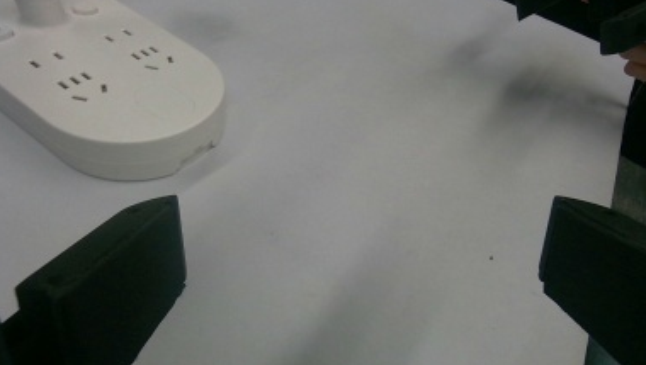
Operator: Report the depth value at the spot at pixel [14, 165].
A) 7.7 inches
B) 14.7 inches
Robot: A) 7.7 inches
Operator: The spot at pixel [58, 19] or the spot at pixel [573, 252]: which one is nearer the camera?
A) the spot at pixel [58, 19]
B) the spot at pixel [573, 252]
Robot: B) the spot at pixel [573, 252]
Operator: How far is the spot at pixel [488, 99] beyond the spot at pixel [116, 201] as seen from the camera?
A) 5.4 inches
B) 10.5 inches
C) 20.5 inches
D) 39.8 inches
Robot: A) 5.4 inches
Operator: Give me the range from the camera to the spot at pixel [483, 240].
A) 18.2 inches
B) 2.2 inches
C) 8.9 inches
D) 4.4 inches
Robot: C) 8.9 inches
